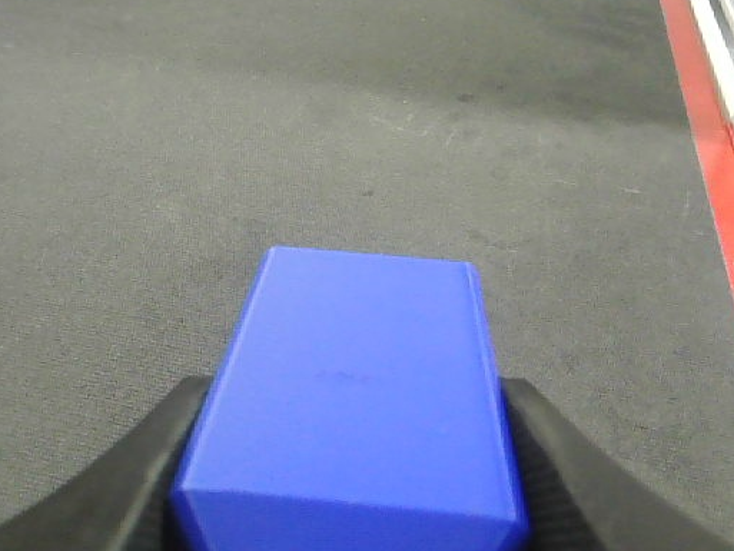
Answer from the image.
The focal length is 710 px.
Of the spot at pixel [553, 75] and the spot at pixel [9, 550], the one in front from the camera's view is the spot at pixel [9, 550].
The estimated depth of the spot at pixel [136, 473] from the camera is 9.2 cm.
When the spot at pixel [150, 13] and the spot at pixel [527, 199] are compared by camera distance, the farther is the spot at pixel [150, 13].
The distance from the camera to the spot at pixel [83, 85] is 55.3 cm.
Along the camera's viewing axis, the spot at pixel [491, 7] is 70.3 cm out.
